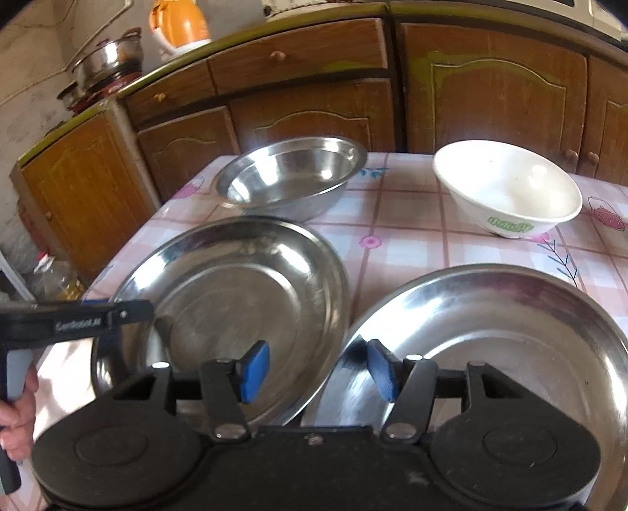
| the surface at (479, 261) distance from viewpoint | 21.8 cm |
| lens-to-surface at (233, 227) distance | 23.4 cm |
| the surface at (280, 90) depth value | 52.5 cm |
| dist the surface at (228, 37) to the surface at (214, 229) | 53.0 cm |
| depth at the surface at (228, 37) | 45.3 cm |
